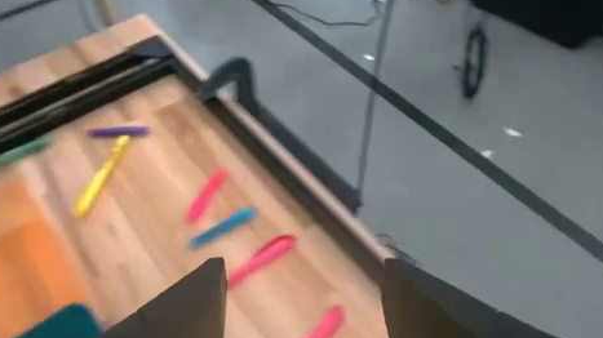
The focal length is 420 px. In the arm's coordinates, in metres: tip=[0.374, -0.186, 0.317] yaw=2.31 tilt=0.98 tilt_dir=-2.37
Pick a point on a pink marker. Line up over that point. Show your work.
Pink marker: pixel (329, 324)
Where the gripper would land: below the picture
Error right in the picture: about 0.040 m
Error up in the picture: about 0.103 m
Picture right, in the arm's axes = (cos(yaw), sin(yaw)) = (cos(2.31), sin(2.31)) = (-0.674, 0.739)
Picture up, in the arm's axes = (-sin(yaw), cos(yaw)) = (-0.739, -0.674)
Move = error right * picture right + error up * picture up = 0.040 * (-0.674, 0.739) + 0.103 * (-0.739, -0.674) = (-0.103, -0.040) m
Goal = tip + move = (0.374, -0.186) + (-0.103, -0.040) = (0.271, -0.226) m
Distance to move = sqrt((-0.103)^2 + (-0.040)^2) = 0.110 m
Already lined up (within 0.02 m)? 0.110 >= 0.02, so no
